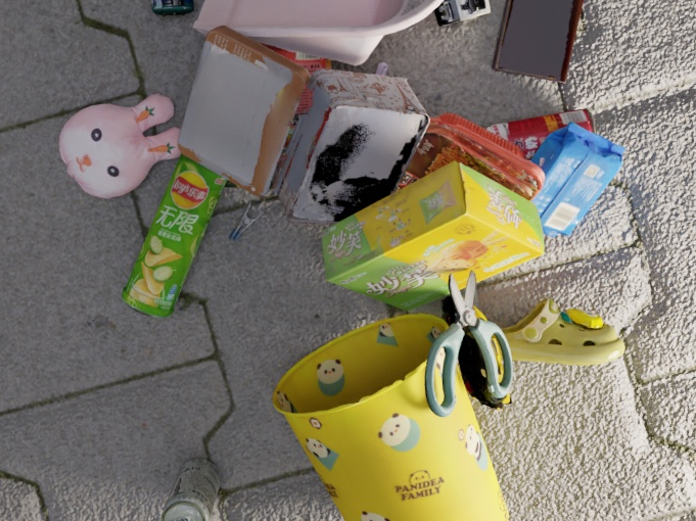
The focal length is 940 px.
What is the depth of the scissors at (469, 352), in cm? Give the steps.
Opposite edges: (449, 276), (448, 415)
Actual size across the line of sight ≈ 15.9 cm
Size in the image = sqrt((449 - 448)^2 + (415 - 276)^2) = 139 px
Distance from the camera = focal length * actual size / size in the image = 940 * 15.9 / 139 = 107.5 cm
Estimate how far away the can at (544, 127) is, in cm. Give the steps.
Opposite edges: (488, 131), (590, 112)
Actual size across the line of sight ≈ 13.1 cm
Size in the image = sqrt((590 - 488)^2 + (131 - 112)^2) = 104 px
Distance from the camera = focal length * actual size / size in the image = 940 * 13.1 / 104 = 118.4 cm
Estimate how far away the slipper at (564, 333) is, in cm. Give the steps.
Opposite edges: (504, 332), (624, 342)
Actual size across the line of sight ≈ 15.2 cm
Size in the image = sqrt((624 - 504)^2 + (342 - 332)^2) = 120 px
Distance from the camera = focal length * actual size / size in the image = 940 * 15.2 / 120 = 119.1 cm
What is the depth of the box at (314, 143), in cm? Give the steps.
Opposite edges: (189, 97), (408, 162)
Actual size across the line of sight ≈ 26.6 cm
Size in the image = sqrt((408 - 189)^2 + (162 - 97)^2) = 228 px
Distance from the camera = focal length * actual size / size in the image = 940 * 26.6 / 228 = 109.7 cm
